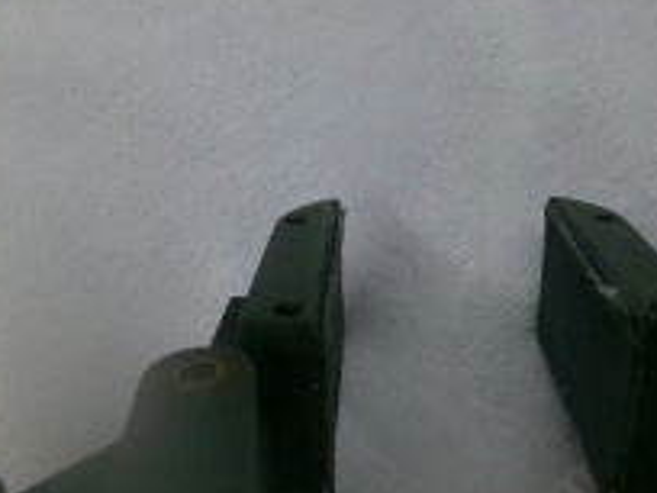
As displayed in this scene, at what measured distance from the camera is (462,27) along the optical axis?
0.443 feet

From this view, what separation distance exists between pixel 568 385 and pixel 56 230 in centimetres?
10.8

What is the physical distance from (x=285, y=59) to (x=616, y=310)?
99 millimetres

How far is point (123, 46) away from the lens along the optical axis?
0.167 m

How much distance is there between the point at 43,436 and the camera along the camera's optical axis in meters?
0.123

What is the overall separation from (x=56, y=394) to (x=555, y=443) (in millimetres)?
84

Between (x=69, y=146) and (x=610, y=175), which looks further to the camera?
(x=69, y=146)

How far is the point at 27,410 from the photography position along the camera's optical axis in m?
0.126

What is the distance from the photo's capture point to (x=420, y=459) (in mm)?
96

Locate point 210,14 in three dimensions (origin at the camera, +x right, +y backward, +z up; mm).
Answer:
(-27, -163, 54)

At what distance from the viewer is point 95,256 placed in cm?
14.1

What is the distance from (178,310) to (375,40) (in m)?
0.067

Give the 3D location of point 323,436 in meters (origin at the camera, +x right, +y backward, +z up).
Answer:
(0.000, -0.077, -0.020)

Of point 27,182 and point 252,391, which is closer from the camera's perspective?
point 252,391

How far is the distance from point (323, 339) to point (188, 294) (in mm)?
57

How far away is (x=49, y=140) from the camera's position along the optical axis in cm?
16.4

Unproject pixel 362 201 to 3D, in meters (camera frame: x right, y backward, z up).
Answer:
(0.006, -0.124, 0.008)

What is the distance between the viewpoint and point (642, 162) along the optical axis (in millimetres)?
111

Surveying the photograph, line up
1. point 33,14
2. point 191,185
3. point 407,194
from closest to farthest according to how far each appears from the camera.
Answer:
point 407,194, point 191,185, point 33,14

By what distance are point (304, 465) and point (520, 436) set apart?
0.109ft

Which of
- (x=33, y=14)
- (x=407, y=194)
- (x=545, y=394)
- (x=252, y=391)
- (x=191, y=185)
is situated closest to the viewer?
(x=252, y=391)

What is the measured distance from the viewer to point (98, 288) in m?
0.136

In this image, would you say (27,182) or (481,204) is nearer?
(481,204)
